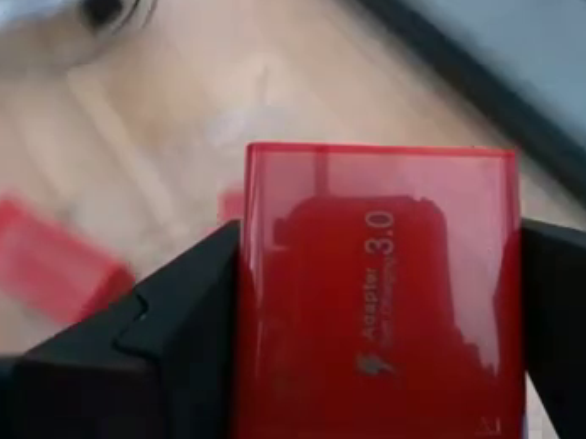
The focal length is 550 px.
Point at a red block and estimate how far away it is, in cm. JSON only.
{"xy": [44, 265], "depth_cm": 19.0}
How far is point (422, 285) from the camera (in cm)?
8.3
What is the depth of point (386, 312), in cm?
8.2
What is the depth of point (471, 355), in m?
0.081
